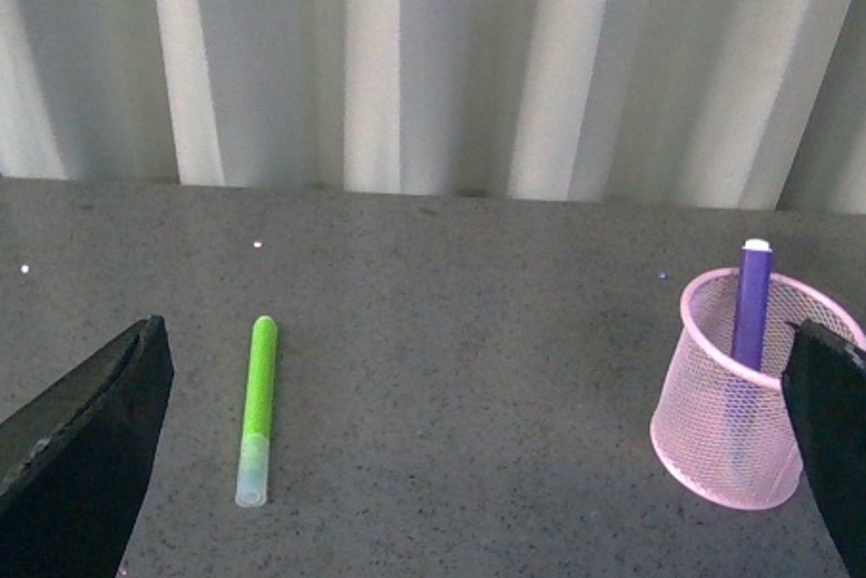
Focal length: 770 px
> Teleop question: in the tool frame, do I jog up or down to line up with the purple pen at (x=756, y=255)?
Down.
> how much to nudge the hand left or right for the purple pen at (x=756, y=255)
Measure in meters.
0.18 m right.
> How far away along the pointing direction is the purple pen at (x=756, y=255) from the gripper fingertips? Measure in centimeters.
26 cm.
